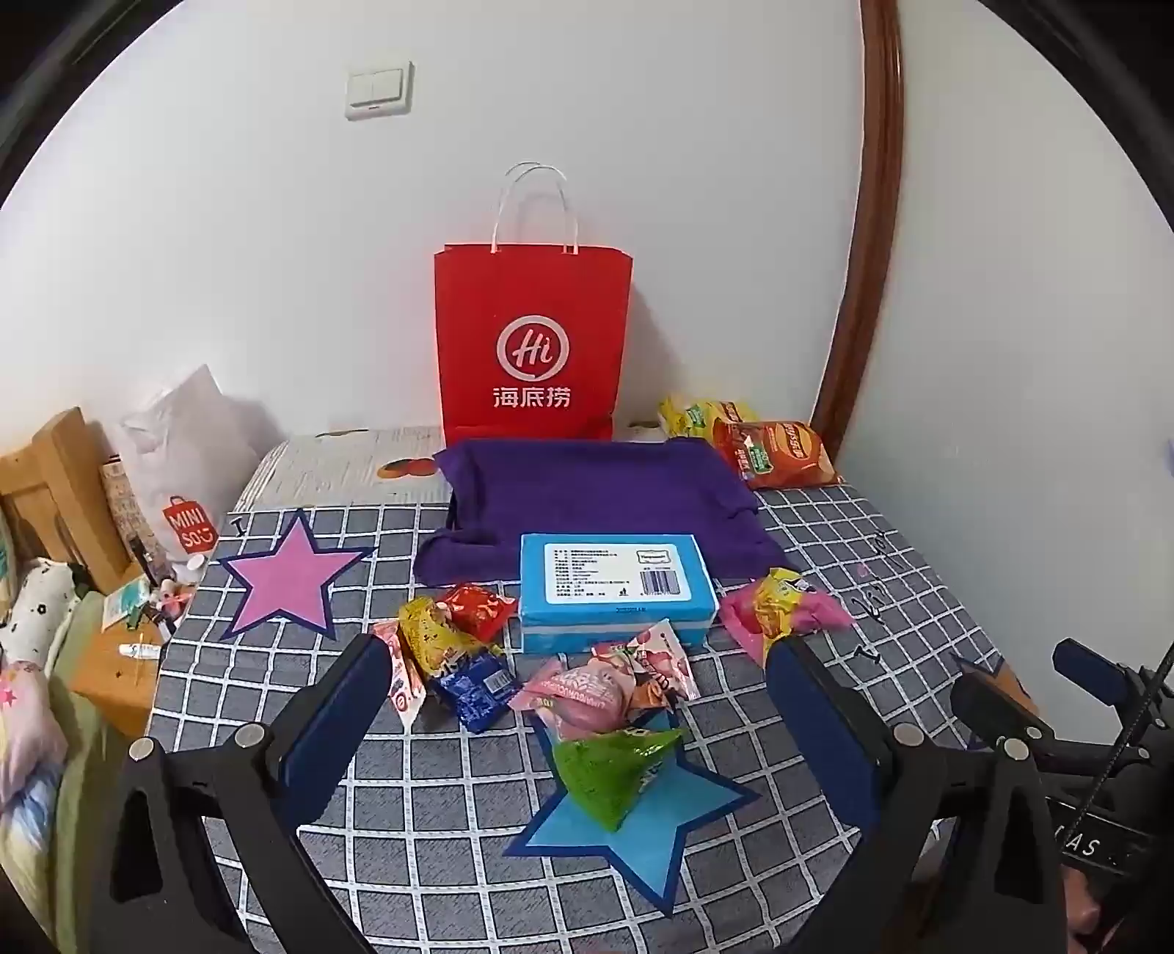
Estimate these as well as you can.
A person stands opposite the camera, facing it. Is 'reach right from the green snack packet near (605, 773)' the right advice for getting the pink star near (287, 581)?
Yes.
To put the green snack packet near (605, 773) on the opposite side of the pink star in the camera's view, should it be moved right or left?
Left.
To crop the green snack packet near (605, 773) out of the photo while keeping the pink star, which edge should you trim from: top or bottom?
Bottom.
If the robot collected items in top-down order as shown in the photo, which of the green snack packet near (605, 773) or the pink star would be collected earlier?
The pink star.
